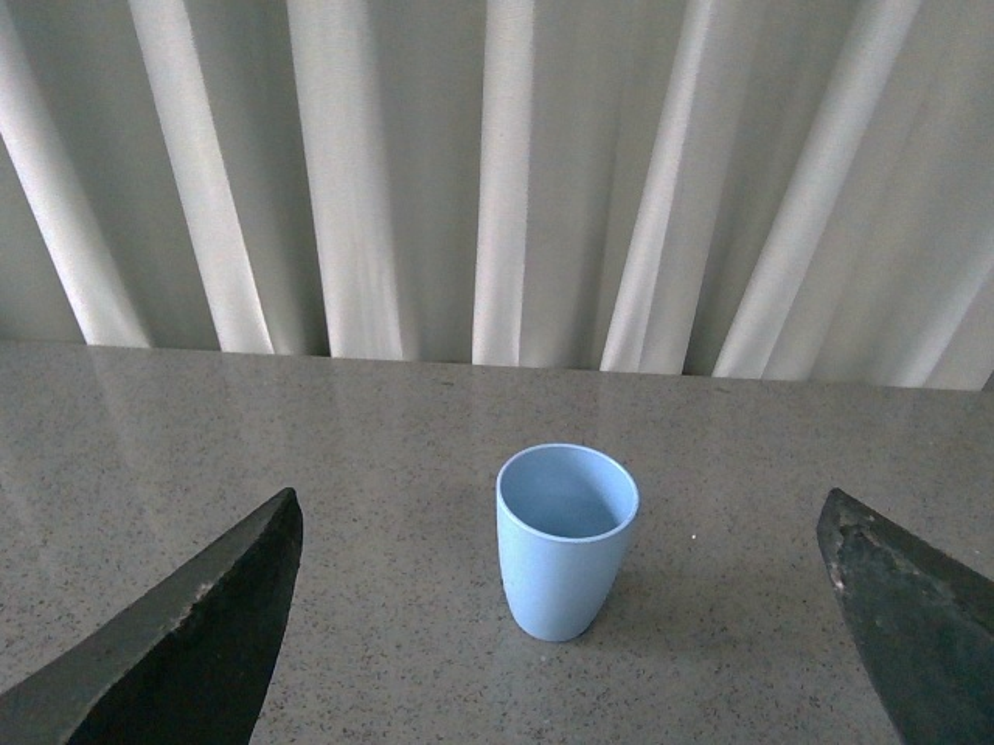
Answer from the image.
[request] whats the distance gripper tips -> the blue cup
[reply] That's about 0.302m.
